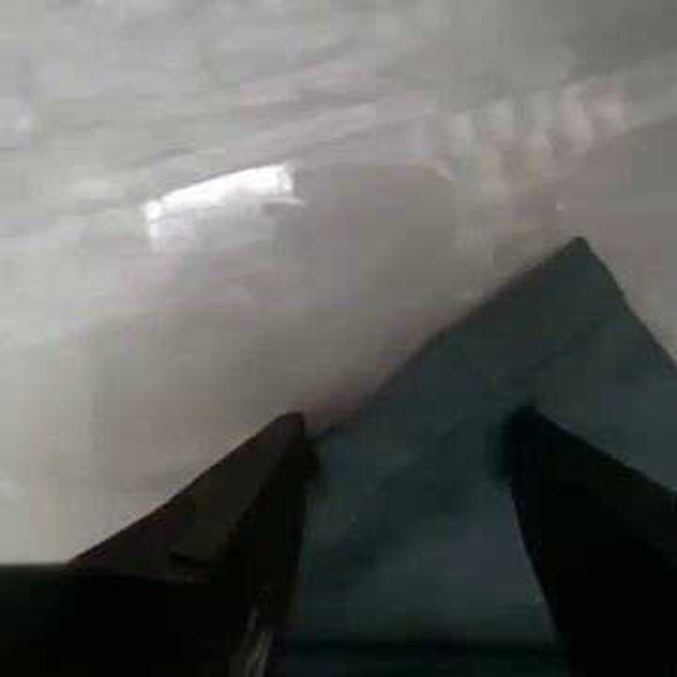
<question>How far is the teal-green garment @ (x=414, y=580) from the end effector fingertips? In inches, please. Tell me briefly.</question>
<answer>The distance separating the teal-green garment @ (x=414, y=580) from the fingertips is 1 in.</answer>
